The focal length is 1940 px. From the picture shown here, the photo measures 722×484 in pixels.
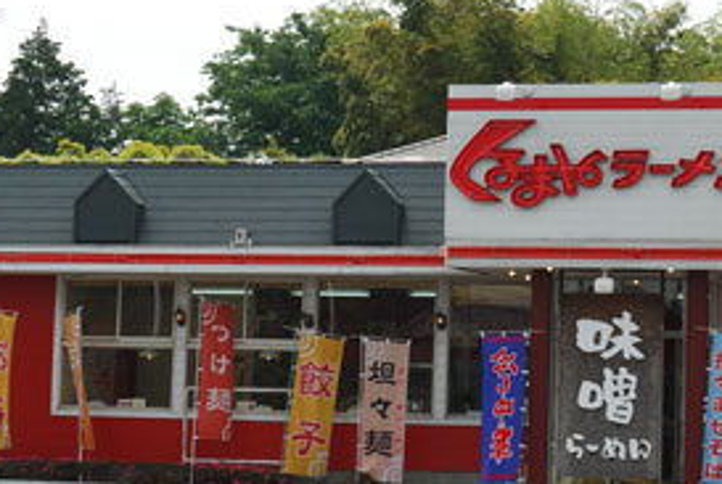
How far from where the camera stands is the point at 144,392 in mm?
25593

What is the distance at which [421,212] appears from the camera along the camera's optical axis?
24351mm

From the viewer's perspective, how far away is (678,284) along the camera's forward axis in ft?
74.2

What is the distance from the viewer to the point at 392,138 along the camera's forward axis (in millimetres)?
47824

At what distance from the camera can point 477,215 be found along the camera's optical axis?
21882mm

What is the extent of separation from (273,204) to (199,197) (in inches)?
41.9

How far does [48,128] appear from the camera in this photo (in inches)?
2475

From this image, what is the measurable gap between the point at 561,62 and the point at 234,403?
22621mm

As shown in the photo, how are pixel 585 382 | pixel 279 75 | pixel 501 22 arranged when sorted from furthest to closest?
pixel 279 75 → pixel 501 22 → pixel 585 382

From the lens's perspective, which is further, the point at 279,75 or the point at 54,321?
the point at 279,75

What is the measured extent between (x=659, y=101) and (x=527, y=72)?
23.9 meters

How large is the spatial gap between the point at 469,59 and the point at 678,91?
24.9 meters

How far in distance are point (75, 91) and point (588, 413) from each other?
1756 inches

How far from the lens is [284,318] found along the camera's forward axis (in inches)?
989

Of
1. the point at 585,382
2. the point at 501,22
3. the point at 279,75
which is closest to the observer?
the point at 585,382

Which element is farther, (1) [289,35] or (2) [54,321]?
(1) [289,35]

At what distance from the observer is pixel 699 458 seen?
71.7ft

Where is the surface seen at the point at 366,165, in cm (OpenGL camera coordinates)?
(7, 100, -2523)

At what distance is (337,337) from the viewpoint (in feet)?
81.6

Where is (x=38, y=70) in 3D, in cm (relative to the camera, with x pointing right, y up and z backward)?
(-1046, 558, -6362)

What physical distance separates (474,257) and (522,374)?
159 centimetres

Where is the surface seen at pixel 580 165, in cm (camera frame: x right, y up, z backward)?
(244, 85, -2150)

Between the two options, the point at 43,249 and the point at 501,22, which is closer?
the point at 43,249
